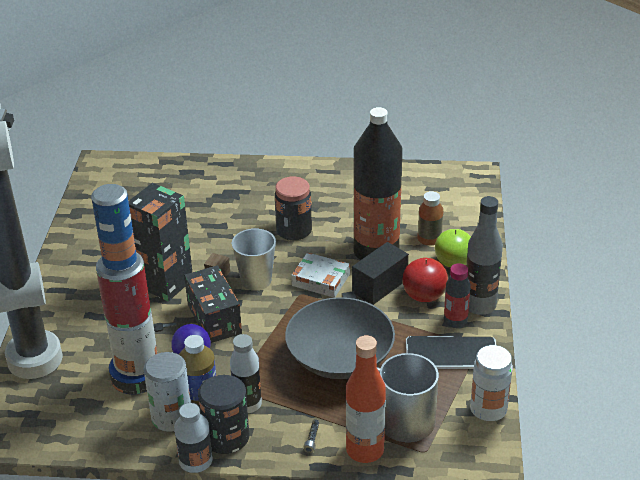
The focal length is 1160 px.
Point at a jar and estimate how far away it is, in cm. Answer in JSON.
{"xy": [293, 208], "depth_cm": 219.2}
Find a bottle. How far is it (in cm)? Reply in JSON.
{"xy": [376, 186], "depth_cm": 207.6}
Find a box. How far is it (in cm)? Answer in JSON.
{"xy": [379, 273], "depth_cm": 207.0}
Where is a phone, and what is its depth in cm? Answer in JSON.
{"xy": [449, 349], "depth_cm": 199.3}
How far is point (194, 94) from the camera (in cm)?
430.0
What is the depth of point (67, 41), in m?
4.38
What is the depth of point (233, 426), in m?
1.79
